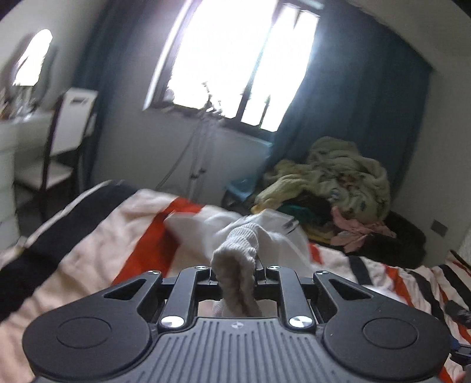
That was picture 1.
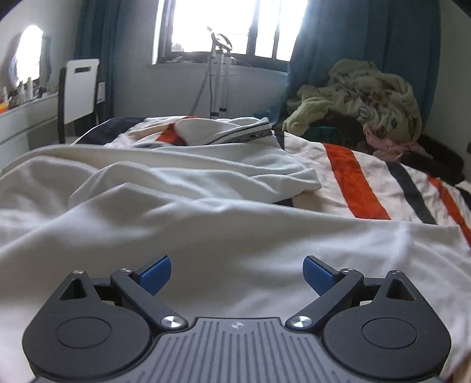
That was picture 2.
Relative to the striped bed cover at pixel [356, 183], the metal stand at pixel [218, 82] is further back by 0.92 m.
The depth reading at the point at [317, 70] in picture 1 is 1.41 m.
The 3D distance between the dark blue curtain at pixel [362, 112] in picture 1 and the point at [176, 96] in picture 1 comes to 1.63 m.
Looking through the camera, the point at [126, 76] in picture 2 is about 1.43 m away.
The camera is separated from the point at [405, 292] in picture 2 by 0.07 m.
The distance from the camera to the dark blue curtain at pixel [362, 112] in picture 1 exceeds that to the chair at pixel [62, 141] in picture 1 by 0.67 m.
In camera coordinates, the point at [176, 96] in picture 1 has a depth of 1.67 m.
